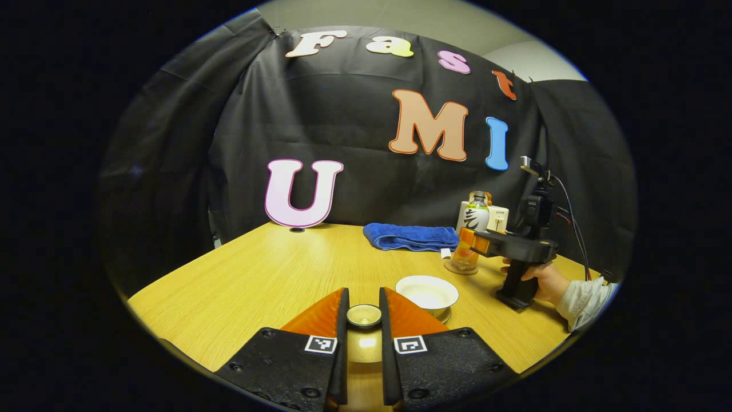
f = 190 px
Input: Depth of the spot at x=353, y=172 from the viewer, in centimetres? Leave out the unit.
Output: 67.7
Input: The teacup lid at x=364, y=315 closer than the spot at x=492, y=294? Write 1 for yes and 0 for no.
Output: 1
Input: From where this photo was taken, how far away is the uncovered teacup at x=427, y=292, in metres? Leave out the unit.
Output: 0.198
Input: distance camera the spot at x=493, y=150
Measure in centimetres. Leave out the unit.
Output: 66.9
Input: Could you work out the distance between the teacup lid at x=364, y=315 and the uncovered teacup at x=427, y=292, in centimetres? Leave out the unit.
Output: 12.8
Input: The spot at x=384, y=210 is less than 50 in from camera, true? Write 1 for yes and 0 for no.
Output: 1
